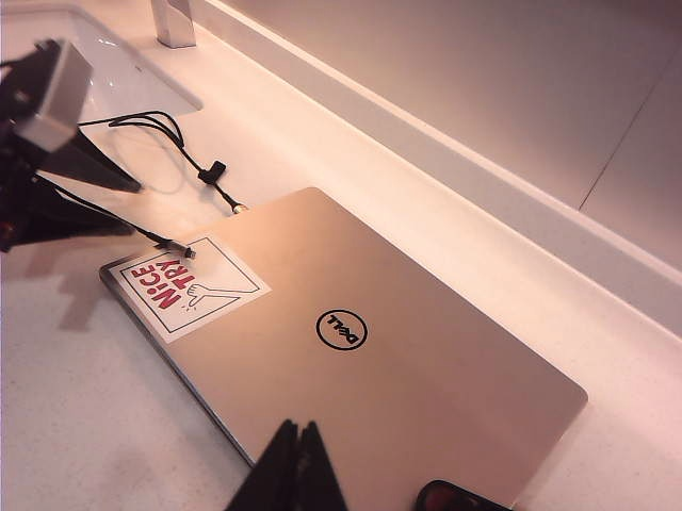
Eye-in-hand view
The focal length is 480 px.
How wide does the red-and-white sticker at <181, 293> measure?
about 8.7cm
